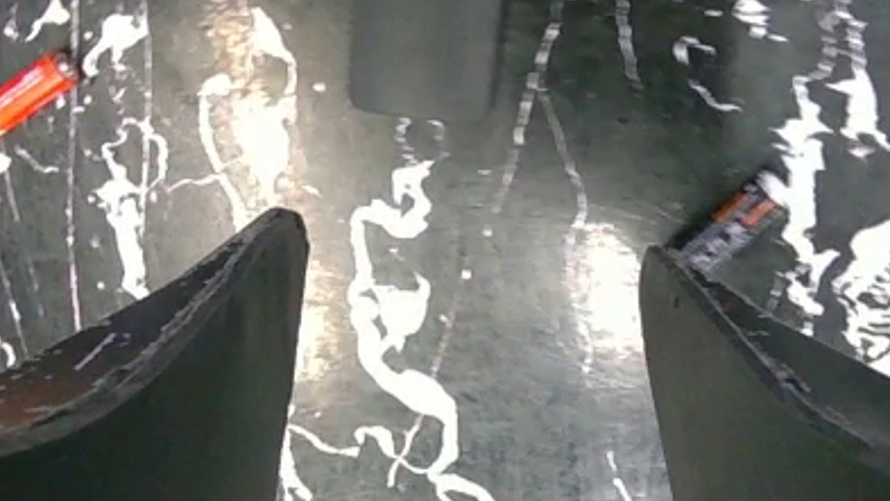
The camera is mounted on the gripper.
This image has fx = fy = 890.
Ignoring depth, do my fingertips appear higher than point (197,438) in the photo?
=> yes
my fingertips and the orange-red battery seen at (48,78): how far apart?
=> 0.148 meters
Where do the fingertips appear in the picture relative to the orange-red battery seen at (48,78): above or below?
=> below
